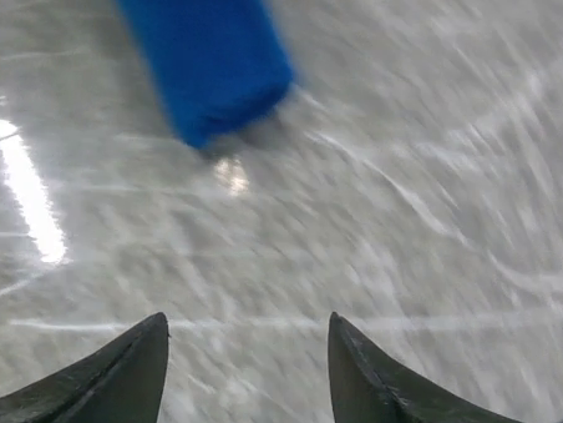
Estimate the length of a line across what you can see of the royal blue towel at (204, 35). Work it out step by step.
True size ≈ 6.1 cm
Edges: (147, 61), (264, 8)
Size in the image = √((264 − 147)² + (61 − 8)²) = 128 px
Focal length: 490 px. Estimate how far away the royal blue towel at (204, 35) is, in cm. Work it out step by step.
Depth = focal length × true size ÷ size in the image = 490 × 6.1 ÷ 128 = 23.4 cm
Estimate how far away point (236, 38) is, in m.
0.224
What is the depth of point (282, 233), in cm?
28.8
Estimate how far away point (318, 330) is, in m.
0.289
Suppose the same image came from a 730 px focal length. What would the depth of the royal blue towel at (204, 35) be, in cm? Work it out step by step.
Depth = focal length × true size ÷ size in the image = 730 × 6.1 ÷ 128 = 34.8 cm
